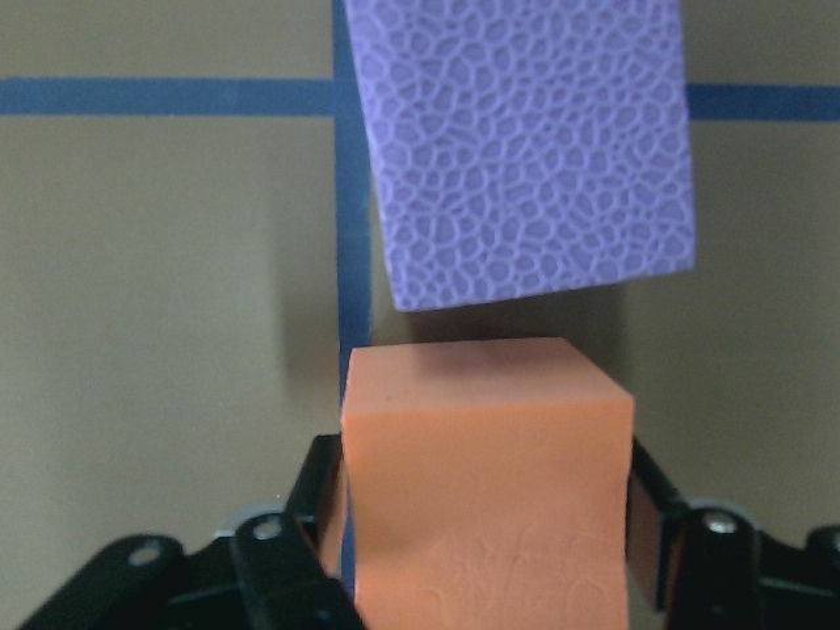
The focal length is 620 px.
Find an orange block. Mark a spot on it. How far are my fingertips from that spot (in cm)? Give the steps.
Where the fingertips would meet: at (474, 461), depth ≈ 15.9 cm
Orange block: at (488, 446), depth ≈ 12.5 cm
Forward = object depth - fingertip depth = 12.5 - 15.9 = -3.4 cm
Right of the fingertips ≈ 0.0 cm
Down from the fingertips ≈ -1.1 cm
Straight-line distance = √(forward² + right² + down²) = √((-3.4)² + 0.0² + (-1.1)²) = 3.6 cm
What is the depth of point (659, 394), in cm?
18.7
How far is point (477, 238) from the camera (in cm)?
11.2
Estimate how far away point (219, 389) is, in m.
0.18
